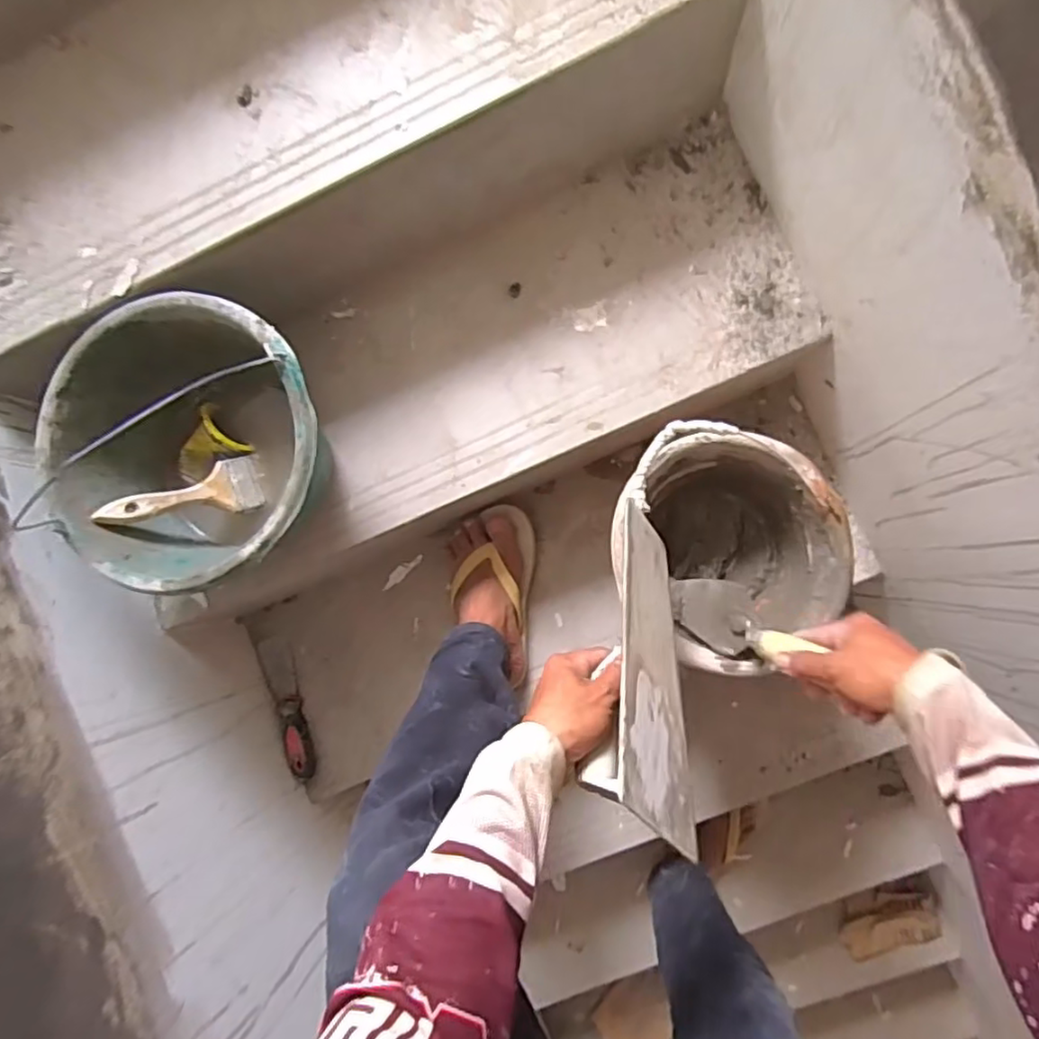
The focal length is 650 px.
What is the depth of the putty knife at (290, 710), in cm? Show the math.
Opposite edges: (271, 638), (309, 781)
Actual size parallel to the image plane ≈ 20.9 cm
Size in the image = sqrt((309 - 271)^2 + (781 - 638)^2) = 148 px
Depth = focal length * actual size / size in the image = 650 * 20.9 / 148 = 91.8 cm
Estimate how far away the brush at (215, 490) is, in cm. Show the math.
Opposite edges: (92, 514), (261, 482)
Actual size parallel to the image plane ≈ 17.7 cm
Size in the image = sqrt((261 - 92)^2 + (514 - 482)^2) = 172 px
Depth = focal length * actual size / size in the image = 650 * 17.7 / 172 = 66.9 cm
